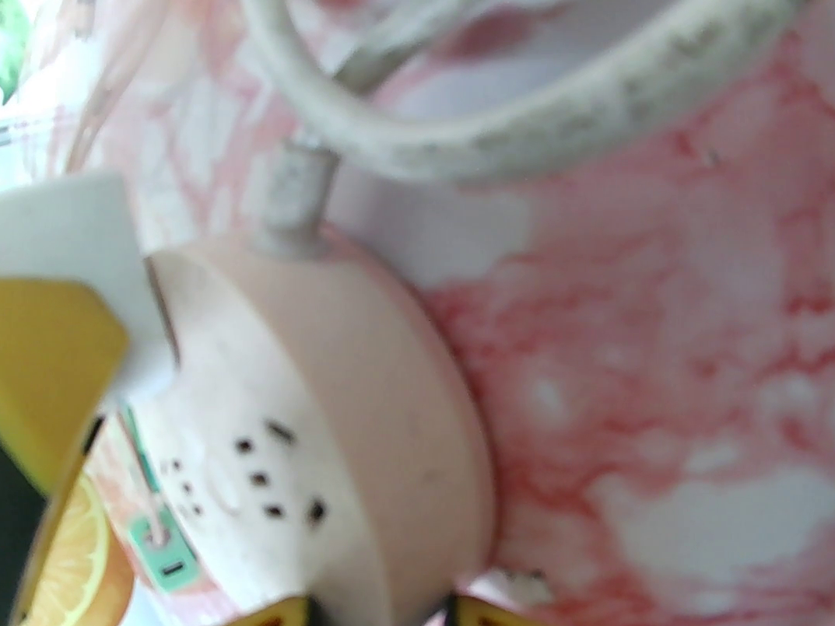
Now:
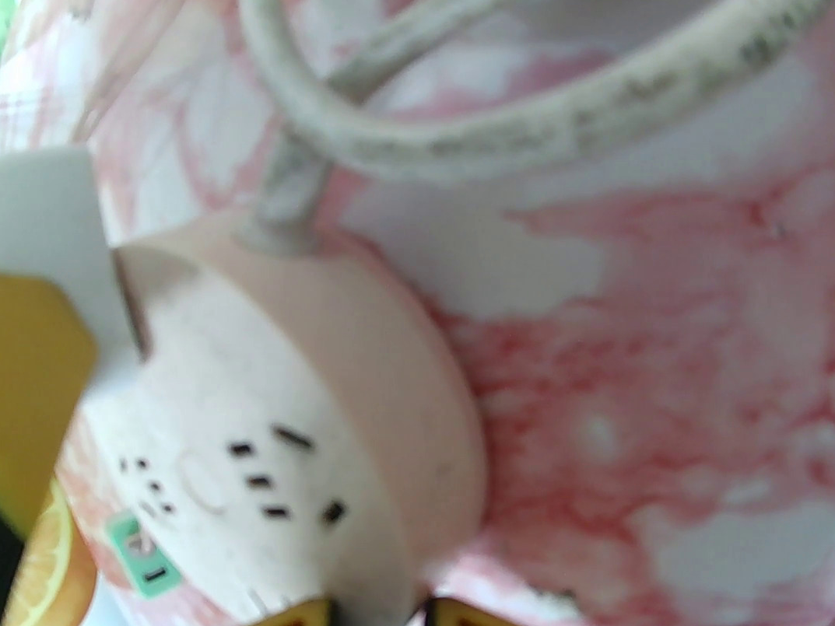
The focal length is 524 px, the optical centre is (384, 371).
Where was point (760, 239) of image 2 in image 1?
[692, 170]
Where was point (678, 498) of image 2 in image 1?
[637, 466]
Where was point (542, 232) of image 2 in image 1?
[471, 193]
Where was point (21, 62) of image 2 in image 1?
[37, 82]
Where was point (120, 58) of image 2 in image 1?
[117, 73]
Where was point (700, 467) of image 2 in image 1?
[656, 431]
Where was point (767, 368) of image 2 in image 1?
[718, 313]
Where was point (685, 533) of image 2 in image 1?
[649, 505]
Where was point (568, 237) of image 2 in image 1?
[495, 194]
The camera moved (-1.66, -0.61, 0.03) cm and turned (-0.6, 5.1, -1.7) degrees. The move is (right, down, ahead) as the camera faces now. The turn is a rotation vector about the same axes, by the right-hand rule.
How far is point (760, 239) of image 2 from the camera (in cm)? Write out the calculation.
Same point in image 1: (692, 170)
Lens distortion: too large to triangulate
Estimated depth ≈ 5.2 cm
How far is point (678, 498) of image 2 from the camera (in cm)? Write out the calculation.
Same point in image 1: (637, 466)
Lens distortion: too large to triangulate
Estimated depth ≈ 7.0 cm
